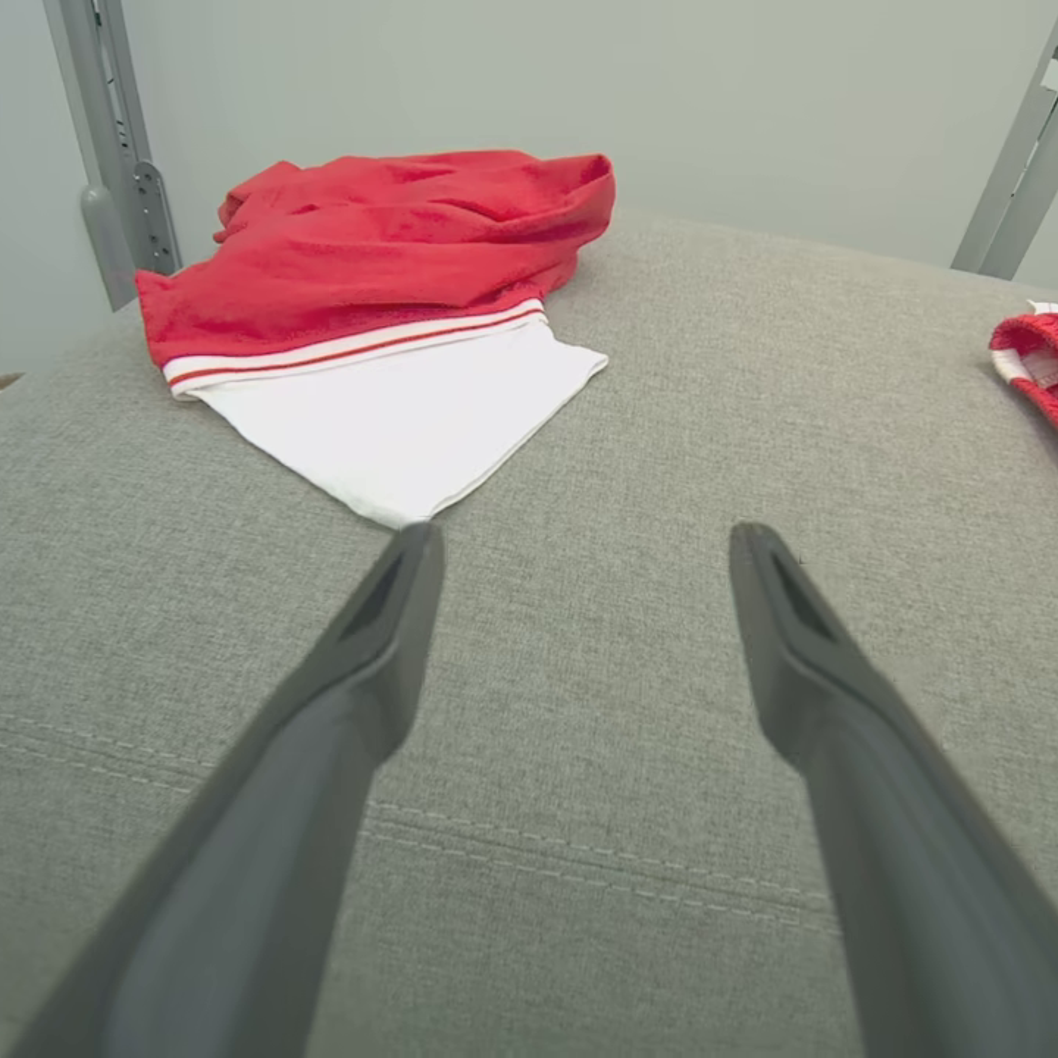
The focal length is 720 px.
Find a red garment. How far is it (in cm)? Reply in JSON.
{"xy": [384, 254], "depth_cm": 32.3}
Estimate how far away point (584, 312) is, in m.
0.368
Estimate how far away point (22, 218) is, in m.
0.669
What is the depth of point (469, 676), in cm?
21.8
